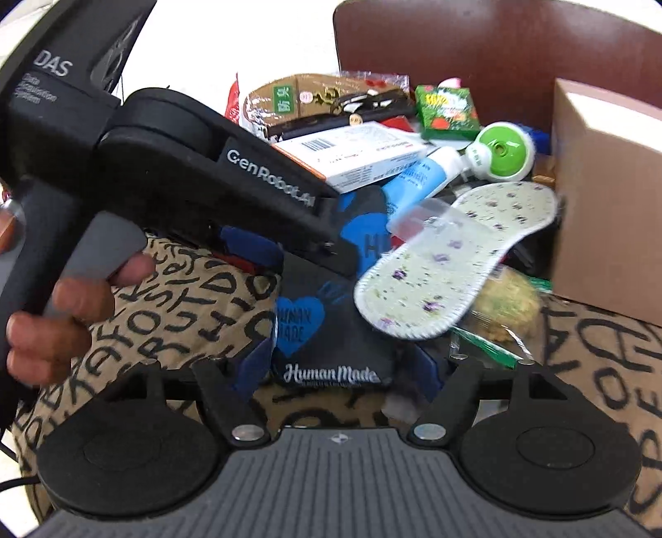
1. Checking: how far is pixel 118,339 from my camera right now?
approximately 19.8 cm
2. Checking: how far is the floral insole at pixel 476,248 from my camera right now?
approximately 17.4 cm
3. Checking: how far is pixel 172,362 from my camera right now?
approximately 17.5 cm
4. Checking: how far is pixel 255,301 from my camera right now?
approximately 21.6 cm
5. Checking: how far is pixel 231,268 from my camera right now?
approximately 24.5 cm
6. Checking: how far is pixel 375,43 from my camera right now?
approximately 37.0 cm
